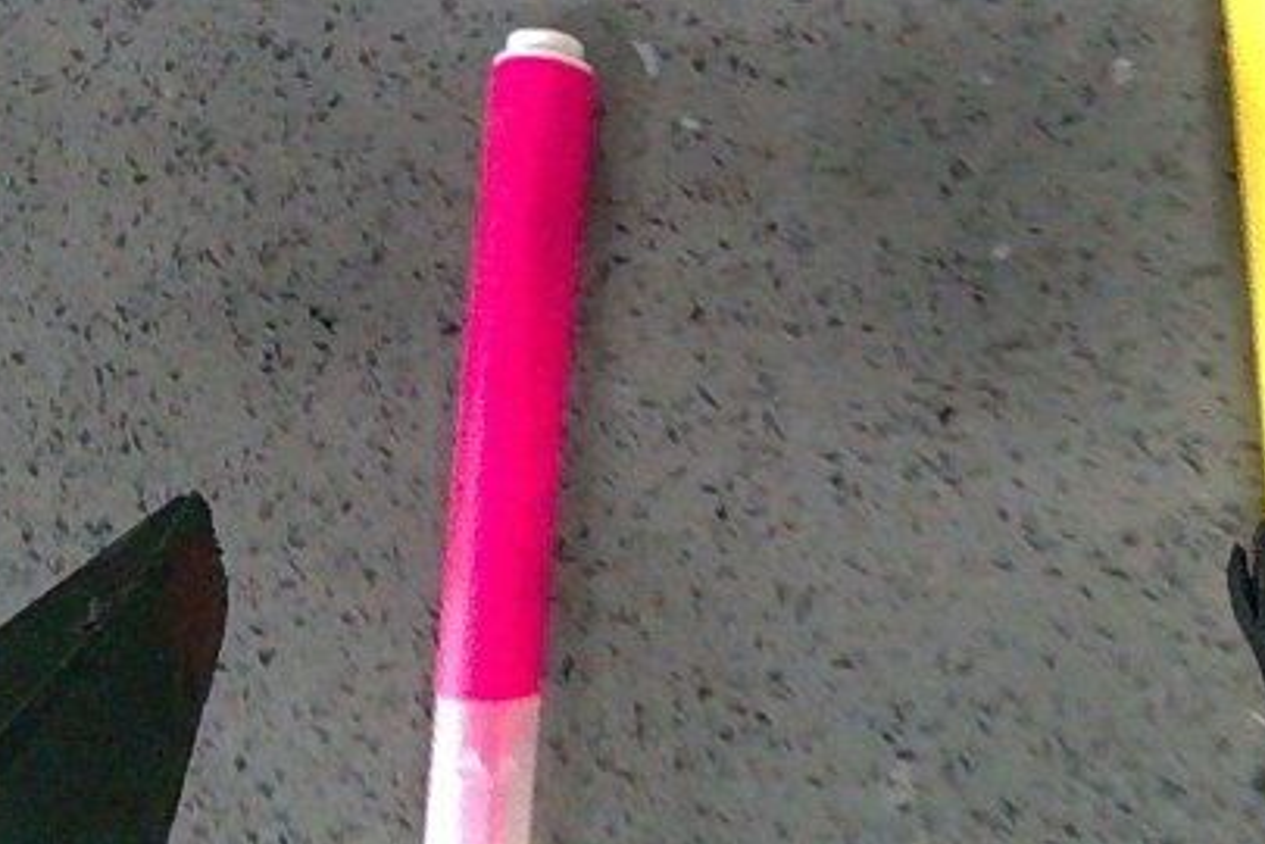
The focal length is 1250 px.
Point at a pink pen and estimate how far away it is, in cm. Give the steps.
Pixel: (538, 89)
Endpoints: (452, 495), (558, 504)
Span in the image = √((558 − 452)² + (504 − 495)²) = 106 px
Real span ≈ 1.5 cm
Distance from the camera = focal length × real span ÷ span in the image = 1250 × 1.5 ÷ 106 = 17.7 cm
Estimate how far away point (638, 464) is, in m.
0.183
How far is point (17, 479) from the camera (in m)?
0.200
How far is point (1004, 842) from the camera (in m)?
0.168
